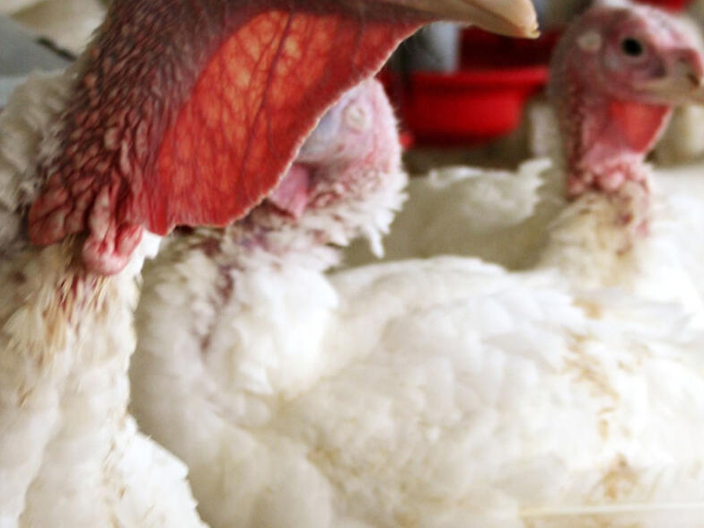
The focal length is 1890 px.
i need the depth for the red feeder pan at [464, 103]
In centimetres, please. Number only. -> 219
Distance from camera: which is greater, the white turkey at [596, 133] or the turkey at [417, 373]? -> white turkey
